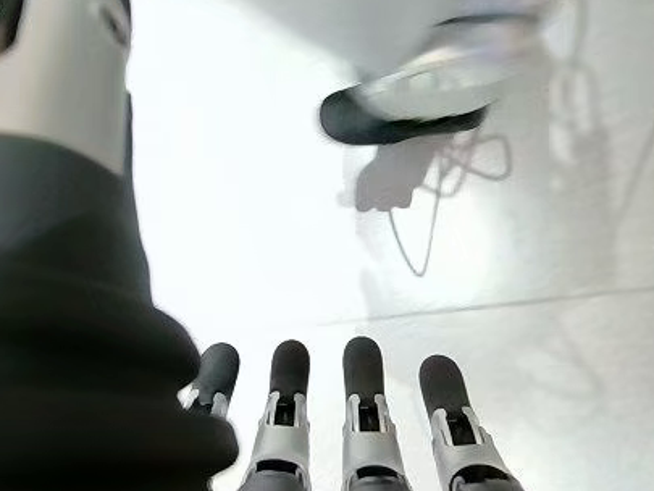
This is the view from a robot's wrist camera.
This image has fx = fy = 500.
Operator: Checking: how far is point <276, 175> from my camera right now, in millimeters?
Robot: 629 millimeters
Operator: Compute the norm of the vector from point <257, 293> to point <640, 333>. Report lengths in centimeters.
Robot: 44.5 centimeters
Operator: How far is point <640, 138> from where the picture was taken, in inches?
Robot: 23.1 inches
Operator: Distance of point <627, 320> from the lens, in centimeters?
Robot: 59.6 centimeters
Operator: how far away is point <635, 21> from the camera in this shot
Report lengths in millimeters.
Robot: 582 millimeters
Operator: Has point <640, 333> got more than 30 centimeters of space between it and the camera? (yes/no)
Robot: yes
